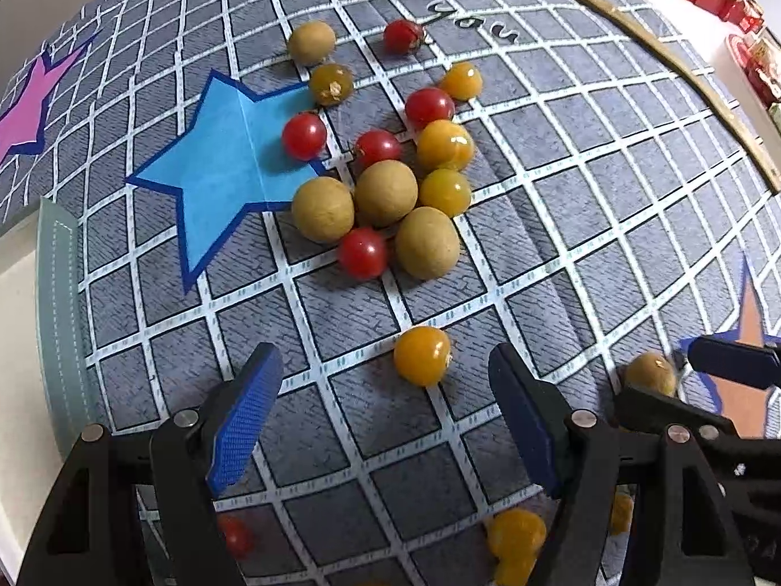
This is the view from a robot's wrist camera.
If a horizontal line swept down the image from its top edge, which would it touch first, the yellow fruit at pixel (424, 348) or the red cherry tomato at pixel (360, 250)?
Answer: The red cherry tomato
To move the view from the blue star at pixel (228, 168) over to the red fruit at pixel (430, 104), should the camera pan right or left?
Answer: Right
